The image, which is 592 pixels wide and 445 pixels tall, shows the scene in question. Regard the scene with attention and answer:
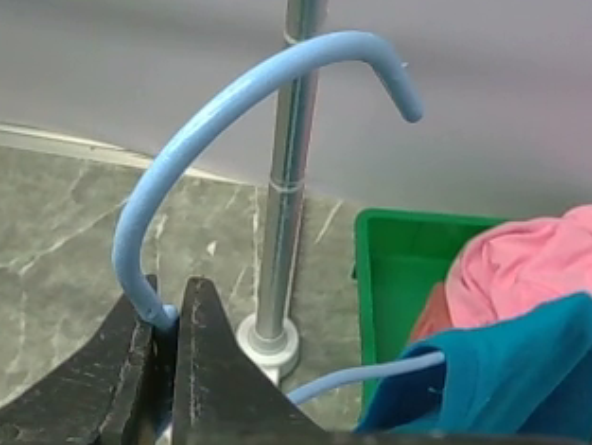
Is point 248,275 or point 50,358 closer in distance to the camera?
point 50,358

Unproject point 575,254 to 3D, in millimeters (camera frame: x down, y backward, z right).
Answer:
(29, -710, 251)

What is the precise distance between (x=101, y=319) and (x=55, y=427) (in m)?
0.653

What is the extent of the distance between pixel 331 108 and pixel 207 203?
169mm

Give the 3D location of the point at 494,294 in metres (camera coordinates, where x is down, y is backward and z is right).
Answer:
(0.064, -0.694, 0.175)

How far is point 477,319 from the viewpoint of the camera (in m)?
0.698

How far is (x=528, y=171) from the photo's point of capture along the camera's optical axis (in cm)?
76.8

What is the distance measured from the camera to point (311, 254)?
77.2cm

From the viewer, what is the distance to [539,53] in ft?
2.155

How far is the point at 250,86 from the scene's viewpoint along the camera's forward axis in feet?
0.337

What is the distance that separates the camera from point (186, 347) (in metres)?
0.103

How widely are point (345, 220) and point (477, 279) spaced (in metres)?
0.155

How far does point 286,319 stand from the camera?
695 mm

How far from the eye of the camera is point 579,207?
0.752m

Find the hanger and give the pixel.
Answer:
(222, 114)

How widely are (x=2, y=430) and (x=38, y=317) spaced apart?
66.3 cm

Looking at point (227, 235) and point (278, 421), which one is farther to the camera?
point (227, 235)

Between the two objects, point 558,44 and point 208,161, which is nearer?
point 558,44
